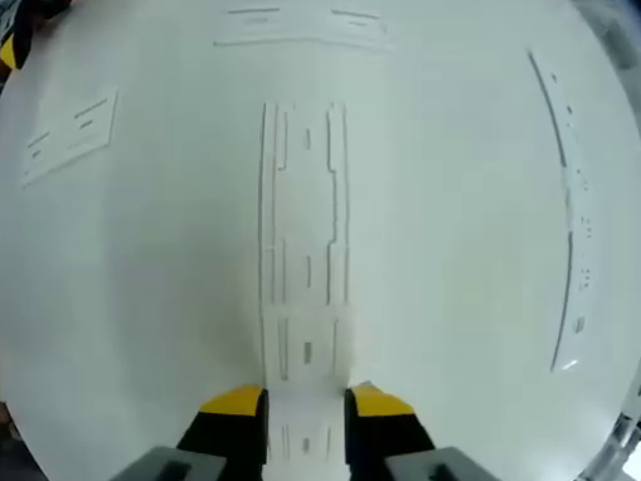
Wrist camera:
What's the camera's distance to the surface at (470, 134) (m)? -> It's 0.134 meters away.
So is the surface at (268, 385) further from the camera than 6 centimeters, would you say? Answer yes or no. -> yes
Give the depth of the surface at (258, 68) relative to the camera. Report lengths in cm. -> It's about 11.9 centimeters away.
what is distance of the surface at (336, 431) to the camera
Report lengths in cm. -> The camera is 12.1 centimeters from the surface at (336, 431).
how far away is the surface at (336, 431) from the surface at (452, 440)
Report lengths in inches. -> Estimated: 3.7 inches.
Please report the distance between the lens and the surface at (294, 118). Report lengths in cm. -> Its depth is about 12.1 centimeters.
